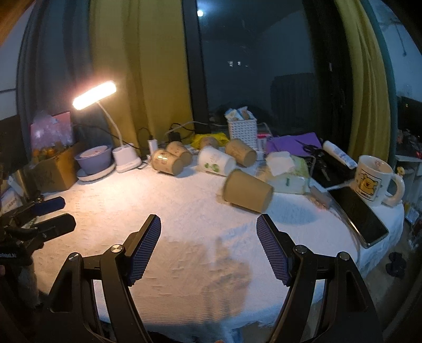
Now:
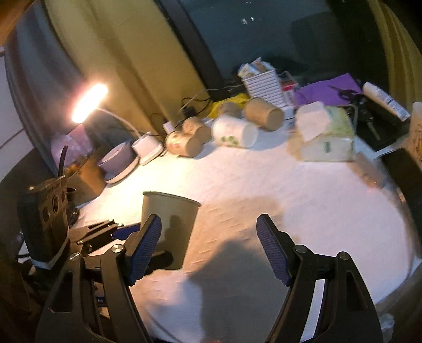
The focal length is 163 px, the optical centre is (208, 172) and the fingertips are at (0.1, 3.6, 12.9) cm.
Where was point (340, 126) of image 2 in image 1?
[299, 170]
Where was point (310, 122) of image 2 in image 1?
[278, 164]
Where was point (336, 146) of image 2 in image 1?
[294, 182]
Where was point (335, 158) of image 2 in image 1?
[293, 191]
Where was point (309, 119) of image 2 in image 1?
[278, 161]
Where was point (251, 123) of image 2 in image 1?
[232, 157]
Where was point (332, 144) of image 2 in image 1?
[291, 180]
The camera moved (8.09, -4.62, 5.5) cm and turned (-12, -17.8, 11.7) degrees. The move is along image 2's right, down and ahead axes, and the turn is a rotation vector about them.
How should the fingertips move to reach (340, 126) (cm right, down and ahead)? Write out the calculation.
Same point in image 1: (299, 170)
Lens distortion: too large to triangulate
Depth by eye ~ 17.6 cm
Right of the camera ~ 19.8 cm
Down from the camera ~ -6.9 cm
From the fingertips = (right, down, depth) - fingertips = (19.8, -6.9, 17.6) - (0.1, 3.6, 12.9) = (19.7, -10.5, 4.7) cm
Between the fingers? no
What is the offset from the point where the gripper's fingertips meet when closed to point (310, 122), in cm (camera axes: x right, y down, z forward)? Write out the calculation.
Same point in image 1: (278, 164)
Lens distortion: too large to triangulate
Depth by eye ~ 20.0 cm
Right of the camera ~ 15.1 cm
Down from the camera ~ -7.4 cm
From the fingertips = (right, down, depth) - fingertips = (15.1, -7.4, 20.0) - (0.1, 3.6, 12.9) = (15.0, -11.0, 7.1) cm
Between the fingers? no
